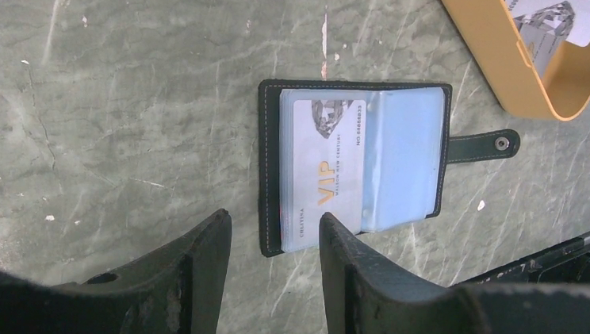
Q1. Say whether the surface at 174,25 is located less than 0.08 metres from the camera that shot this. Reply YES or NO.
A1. NO

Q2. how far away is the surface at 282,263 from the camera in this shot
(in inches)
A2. Depth: 8.6 inches.

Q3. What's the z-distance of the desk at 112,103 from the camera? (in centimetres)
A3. The camera is 15.8 centimetres from the desk at 112,103.

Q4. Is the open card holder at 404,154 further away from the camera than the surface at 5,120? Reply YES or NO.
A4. YES

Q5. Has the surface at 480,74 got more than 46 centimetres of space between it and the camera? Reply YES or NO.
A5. NO

